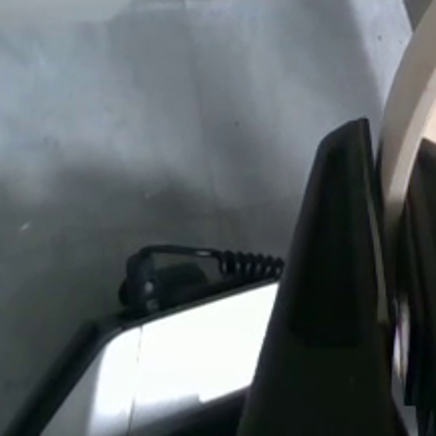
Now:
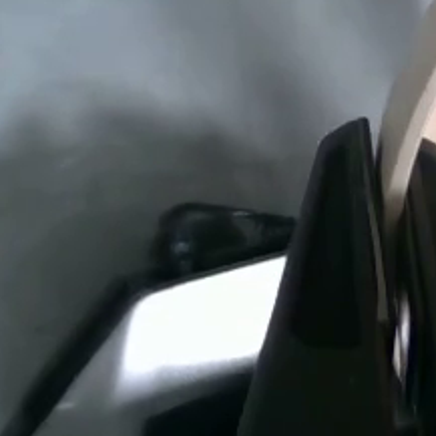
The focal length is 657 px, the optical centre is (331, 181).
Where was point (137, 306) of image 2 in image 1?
[108, 345]
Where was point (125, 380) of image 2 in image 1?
[98, 417]
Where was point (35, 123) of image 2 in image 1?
[0, 183]
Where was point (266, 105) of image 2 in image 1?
[224, 156]
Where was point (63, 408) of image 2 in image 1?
out of view
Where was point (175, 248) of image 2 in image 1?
[143, 288]
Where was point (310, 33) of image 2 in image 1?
[263, 87]
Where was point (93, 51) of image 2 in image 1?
[56, 111]
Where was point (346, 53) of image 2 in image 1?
[298, 104]
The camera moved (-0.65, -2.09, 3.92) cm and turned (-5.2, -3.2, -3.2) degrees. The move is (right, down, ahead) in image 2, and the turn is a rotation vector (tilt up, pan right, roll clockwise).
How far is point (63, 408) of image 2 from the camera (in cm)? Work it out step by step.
Match in image 1: out of view, so can't triangulate
Depth by eye ≈ 47.3 cm
